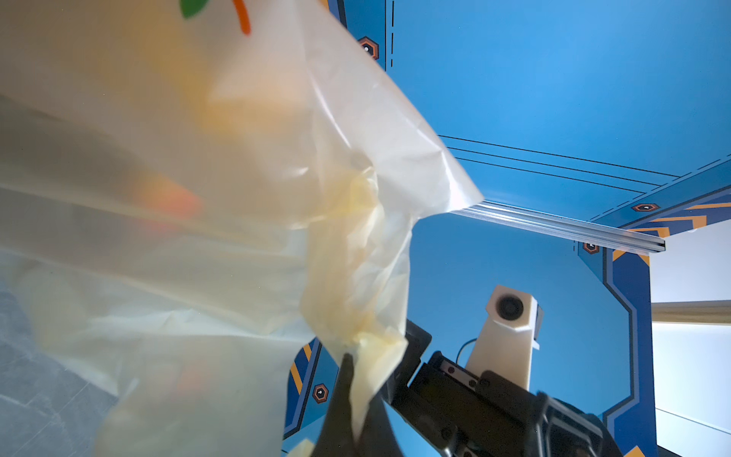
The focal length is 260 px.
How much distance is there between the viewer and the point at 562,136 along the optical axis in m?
0.498

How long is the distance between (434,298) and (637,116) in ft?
1.822

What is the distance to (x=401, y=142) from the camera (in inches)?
3.46

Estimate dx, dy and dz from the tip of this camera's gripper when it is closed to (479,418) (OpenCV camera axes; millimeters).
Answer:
(91, 82, 93)

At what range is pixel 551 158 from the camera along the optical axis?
1.832ft

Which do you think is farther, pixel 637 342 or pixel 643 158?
pixel 637 342

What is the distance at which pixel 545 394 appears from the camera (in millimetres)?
135

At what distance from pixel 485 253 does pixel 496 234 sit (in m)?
0.071

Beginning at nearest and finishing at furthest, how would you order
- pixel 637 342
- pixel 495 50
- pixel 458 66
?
1. pixel 495 50
2. pixel 458 66
3. pixel 637 342

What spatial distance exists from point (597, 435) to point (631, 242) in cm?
86.4

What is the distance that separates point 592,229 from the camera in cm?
74.2

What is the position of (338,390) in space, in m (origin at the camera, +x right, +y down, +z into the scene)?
(-0.005, 0.046, 0.076)

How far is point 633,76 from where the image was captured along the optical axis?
0.368m

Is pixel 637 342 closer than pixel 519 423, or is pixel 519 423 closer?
pixel 519 423

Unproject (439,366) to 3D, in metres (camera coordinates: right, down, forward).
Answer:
(0.075, 0.121, 0.233)

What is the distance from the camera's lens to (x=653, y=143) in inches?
17.87

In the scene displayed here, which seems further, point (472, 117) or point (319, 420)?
point (319, 420)

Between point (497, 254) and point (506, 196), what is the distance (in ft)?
0.552

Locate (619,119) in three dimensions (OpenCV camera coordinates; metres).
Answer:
(0.445, -0.167, 0.433)

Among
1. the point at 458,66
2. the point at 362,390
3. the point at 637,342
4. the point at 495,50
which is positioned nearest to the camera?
the point at 362,390

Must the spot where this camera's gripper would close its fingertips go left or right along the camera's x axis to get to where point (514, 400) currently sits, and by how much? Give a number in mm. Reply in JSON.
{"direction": "right", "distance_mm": 113}

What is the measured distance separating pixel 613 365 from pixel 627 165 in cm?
49.7

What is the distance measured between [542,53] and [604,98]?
137mm

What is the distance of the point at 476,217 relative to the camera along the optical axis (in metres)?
0.817

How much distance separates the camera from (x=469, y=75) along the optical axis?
1.427 ft

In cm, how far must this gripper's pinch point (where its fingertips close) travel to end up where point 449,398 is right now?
15.9

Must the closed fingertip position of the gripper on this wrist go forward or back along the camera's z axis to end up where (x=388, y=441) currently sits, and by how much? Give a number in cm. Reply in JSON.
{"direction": "back", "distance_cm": 3.4}
